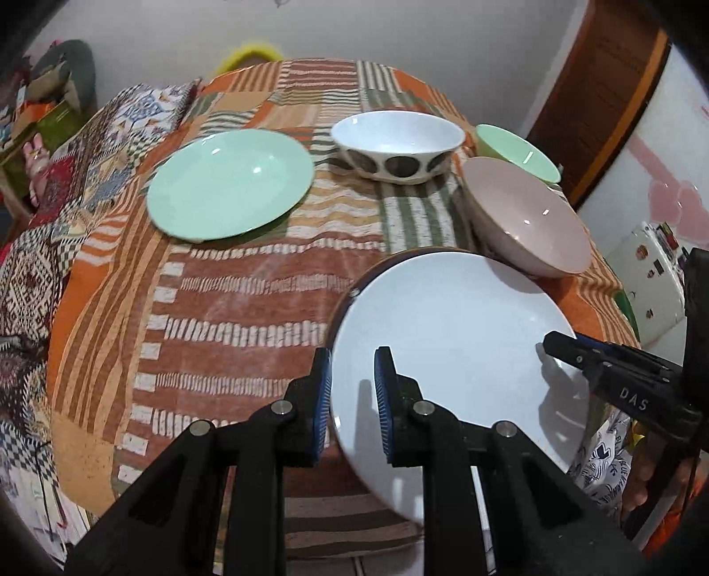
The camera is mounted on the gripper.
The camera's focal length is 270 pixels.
Seen from the camera, of pixel [459, 103] and pixel [157, 178] the further one is pixel [459, 103].
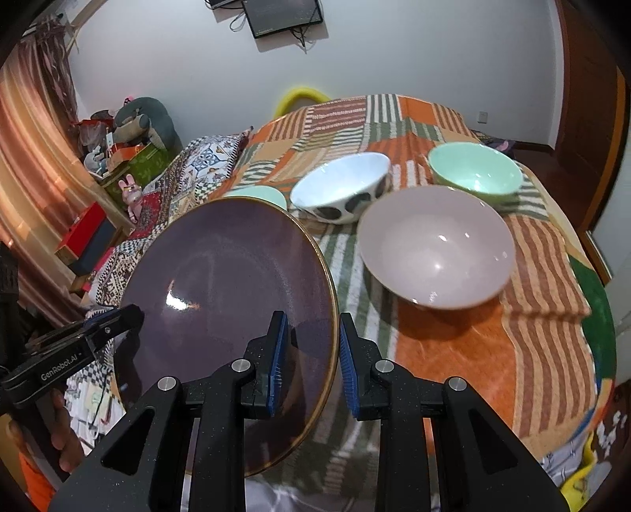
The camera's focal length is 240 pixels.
Seen from the camera, of pixel [379, 68] and pixel [478, 382] the further one is pixel [379, 68].
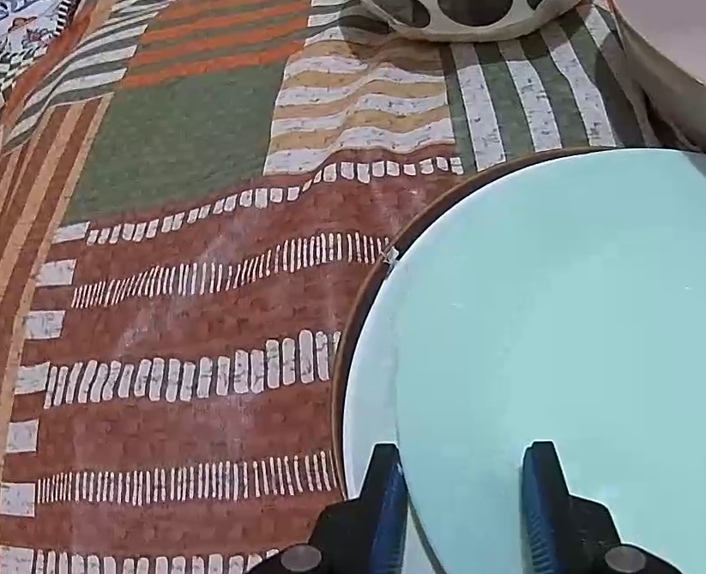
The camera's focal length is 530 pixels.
Seen from the camera, of pixel [113, 232] and pixel [680, 363] the further one is pixel [113, 232].
